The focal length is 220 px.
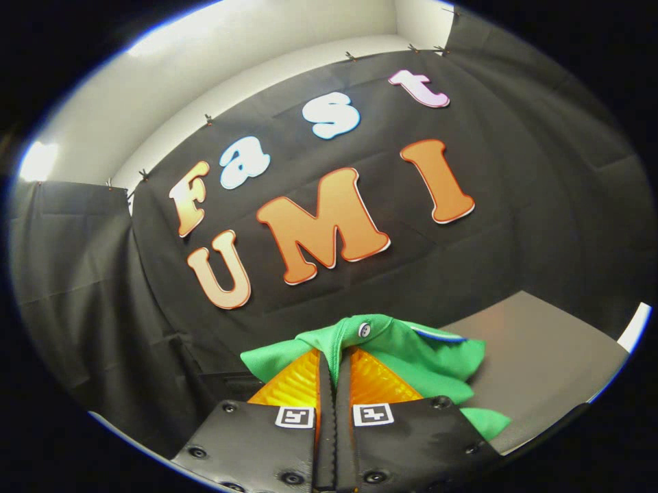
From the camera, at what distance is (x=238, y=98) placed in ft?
3.271

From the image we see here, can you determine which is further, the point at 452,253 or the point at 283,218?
the point at 283,218

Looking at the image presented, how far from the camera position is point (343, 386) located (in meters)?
0.087

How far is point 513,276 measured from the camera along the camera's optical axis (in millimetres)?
553

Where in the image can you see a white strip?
(635, 327)

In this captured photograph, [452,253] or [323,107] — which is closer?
[452,253]

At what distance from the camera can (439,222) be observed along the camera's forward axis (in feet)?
2.068

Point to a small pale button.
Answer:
(364, 330)

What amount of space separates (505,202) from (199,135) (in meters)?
1.514

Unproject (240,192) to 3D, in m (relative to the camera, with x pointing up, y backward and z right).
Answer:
(0.255, -0.848, -0.363)

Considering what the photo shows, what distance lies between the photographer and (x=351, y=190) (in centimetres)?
70.9

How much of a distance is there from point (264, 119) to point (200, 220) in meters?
0.611

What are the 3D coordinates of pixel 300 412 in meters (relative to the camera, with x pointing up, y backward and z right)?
(-0.071, -0.061, -0.011)

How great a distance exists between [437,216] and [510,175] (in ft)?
1.182

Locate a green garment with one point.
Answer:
(410,349)

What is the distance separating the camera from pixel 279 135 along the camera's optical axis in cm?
81.4

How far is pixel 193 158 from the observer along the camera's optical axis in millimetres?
977

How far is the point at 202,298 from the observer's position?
0.893 metres

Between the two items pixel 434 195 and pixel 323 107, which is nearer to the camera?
pixel 434 195

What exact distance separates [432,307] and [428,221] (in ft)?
1.019
